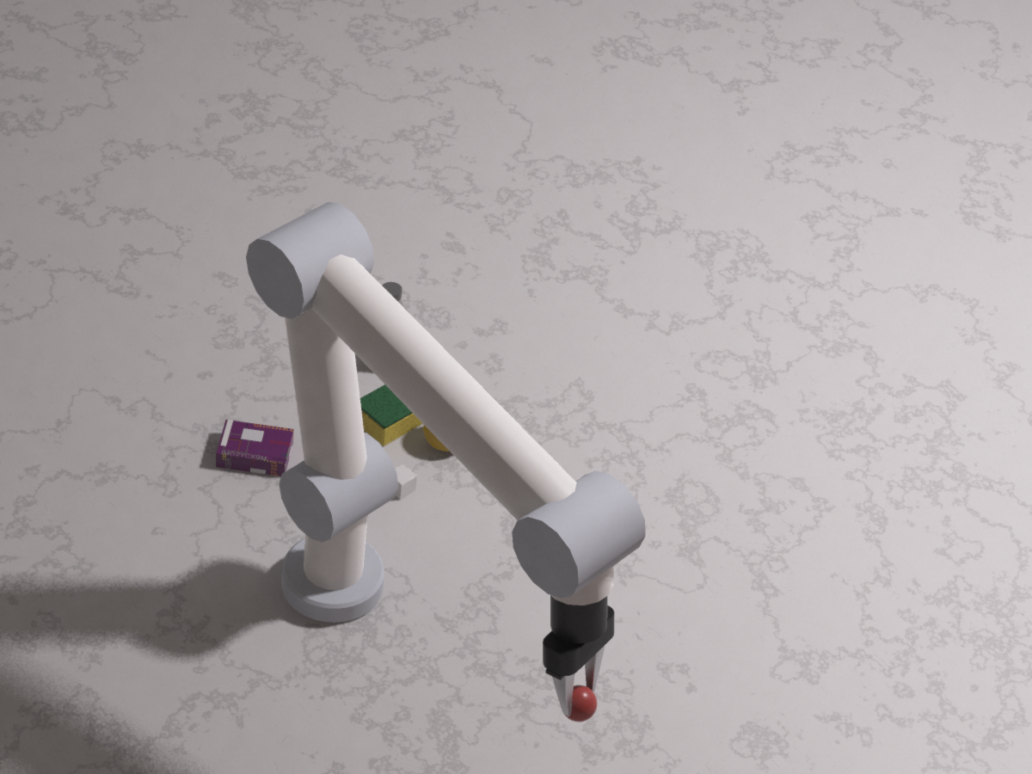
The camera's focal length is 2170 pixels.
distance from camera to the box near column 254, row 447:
2.97 m.
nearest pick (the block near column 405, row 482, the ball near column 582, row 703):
The ball.
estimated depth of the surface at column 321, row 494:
2.64 m.
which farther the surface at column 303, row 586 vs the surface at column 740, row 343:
The surface at column 740, row 343.
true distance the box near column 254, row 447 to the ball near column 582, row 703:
0.69 m.
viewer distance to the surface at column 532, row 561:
2.38 m.
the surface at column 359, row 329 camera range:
2.46 m.
